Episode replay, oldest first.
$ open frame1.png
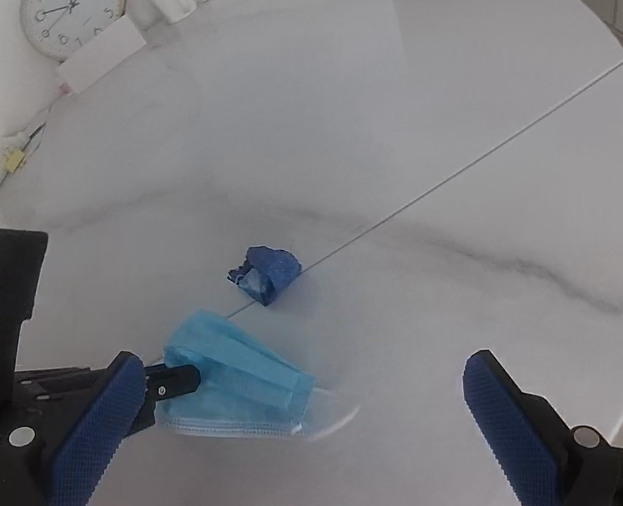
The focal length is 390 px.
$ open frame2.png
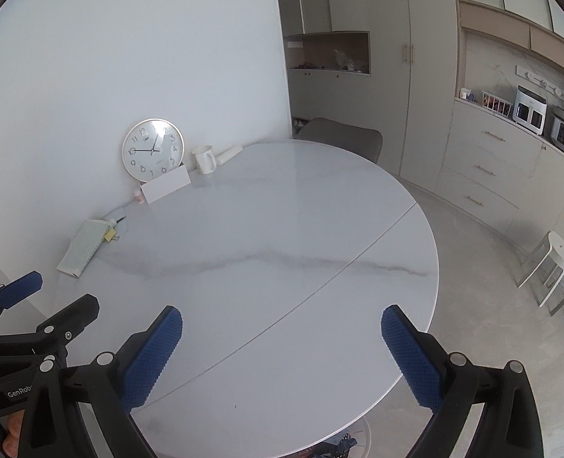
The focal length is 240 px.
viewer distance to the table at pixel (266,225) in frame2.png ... 66 cm
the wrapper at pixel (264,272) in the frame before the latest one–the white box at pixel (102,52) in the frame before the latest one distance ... 70 cm
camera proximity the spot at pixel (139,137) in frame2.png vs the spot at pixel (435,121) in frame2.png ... the spot at pixel (139,137) in frame2.png
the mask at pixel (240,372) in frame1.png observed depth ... 23 cm
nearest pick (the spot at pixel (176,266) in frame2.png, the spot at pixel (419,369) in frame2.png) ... the spot at pixel (419,369) in frame2.png
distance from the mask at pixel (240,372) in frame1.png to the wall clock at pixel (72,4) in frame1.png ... 84 cm
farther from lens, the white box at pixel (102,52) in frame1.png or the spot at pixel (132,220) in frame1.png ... the white box at pixel (102,52) in frame1.png
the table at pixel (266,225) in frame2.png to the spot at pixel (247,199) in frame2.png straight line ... 15 cm
